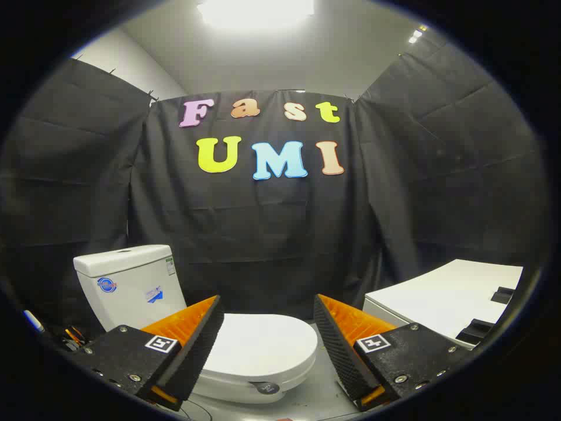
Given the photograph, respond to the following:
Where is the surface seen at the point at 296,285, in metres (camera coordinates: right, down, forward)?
(0.112, 0.578, 1.172)

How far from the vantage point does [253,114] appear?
4.447 ft

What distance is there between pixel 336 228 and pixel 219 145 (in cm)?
107.7

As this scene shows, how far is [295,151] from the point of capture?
4.202 ft

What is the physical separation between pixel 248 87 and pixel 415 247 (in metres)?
3.167

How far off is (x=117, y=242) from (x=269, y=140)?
1.434 metres

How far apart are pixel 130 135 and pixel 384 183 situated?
1.875 meters

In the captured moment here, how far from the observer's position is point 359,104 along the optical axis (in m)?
1.293

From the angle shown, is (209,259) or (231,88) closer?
(209,259)

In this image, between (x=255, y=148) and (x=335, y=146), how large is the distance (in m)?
0.594

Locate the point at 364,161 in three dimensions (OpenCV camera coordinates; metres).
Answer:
(0.598, -0.395, 1.194)

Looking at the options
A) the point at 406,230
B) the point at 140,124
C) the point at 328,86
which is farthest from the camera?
the point at 328,86

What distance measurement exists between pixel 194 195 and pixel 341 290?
1287mm

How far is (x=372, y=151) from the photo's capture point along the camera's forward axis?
112.3 centimetres

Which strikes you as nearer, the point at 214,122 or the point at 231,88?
the point at 214,122

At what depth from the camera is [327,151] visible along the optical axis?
1.285 m

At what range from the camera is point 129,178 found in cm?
106.3

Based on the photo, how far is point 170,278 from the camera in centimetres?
55.5

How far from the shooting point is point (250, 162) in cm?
125.6

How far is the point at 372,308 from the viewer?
319 millimetres

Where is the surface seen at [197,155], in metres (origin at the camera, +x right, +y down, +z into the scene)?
(-0.600, -0.462, 1.229)

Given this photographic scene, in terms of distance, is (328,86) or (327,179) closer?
(327,179)

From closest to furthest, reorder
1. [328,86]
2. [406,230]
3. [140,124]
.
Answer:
[406,230] → [140,124] → [328,86]
